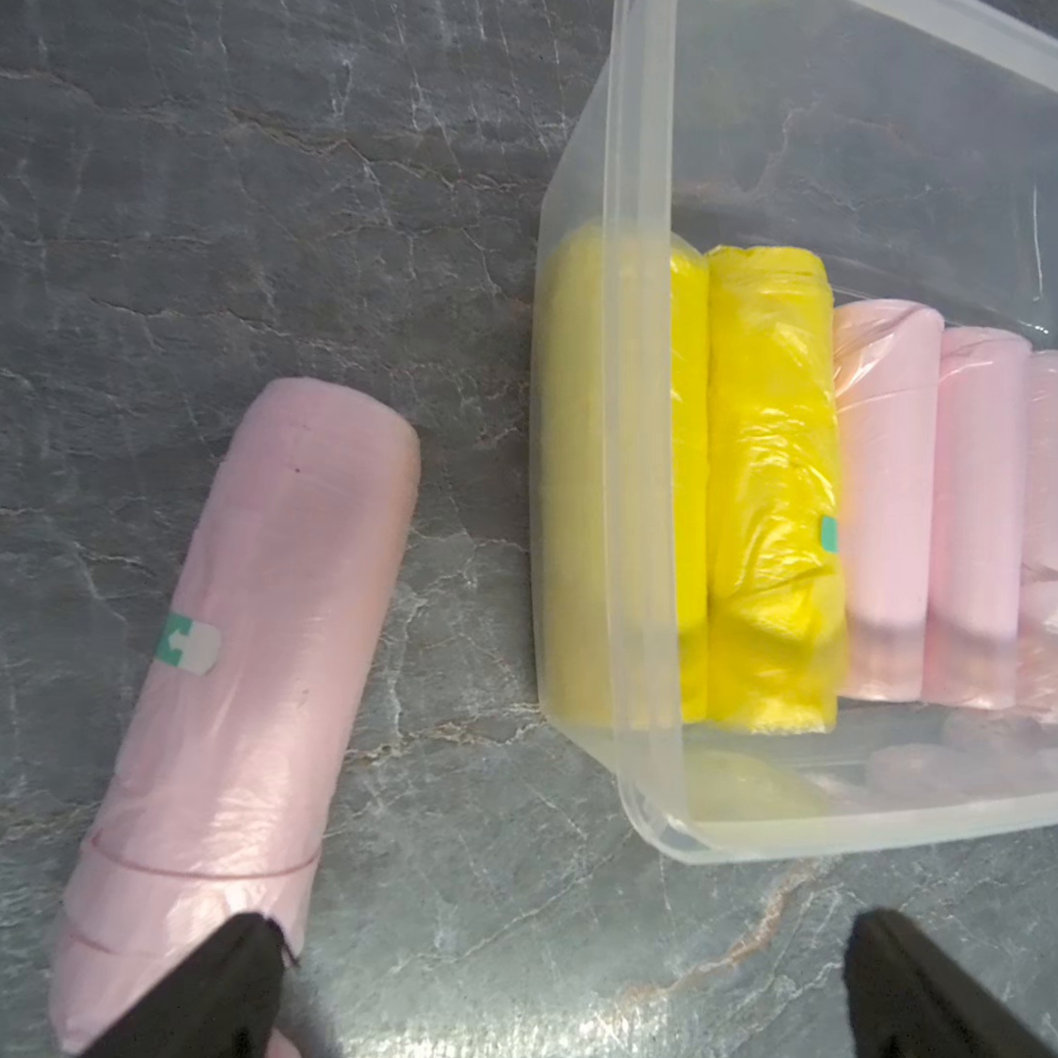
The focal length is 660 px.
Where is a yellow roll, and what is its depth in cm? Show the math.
Pixel: (776, 592)
Edge pixels: (774, 247), (776, 732)
Apparent span = sqrt((776 - 774)^2 + (732 - 247)^2) = 485 px
Real span: about 13.8 cm
Depth = focal length * real span / apparent span = 660 * 13.8 / 485 = 18.8 cm
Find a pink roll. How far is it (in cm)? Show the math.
Pixel: (201, 845)
Edge pixels: (141, 695), (339, 766)
Apparent span = sqrt((339 - 141)^2 + (766 - 695)^2) = 210 px
Real span: about 4.6 cm
Depth = focal length * real span / apparent span = 660 * 4.6 / 210 = 14.5 cm
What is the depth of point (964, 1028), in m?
0.071
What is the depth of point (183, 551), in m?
0.183
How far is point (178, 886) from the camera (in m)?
0.136
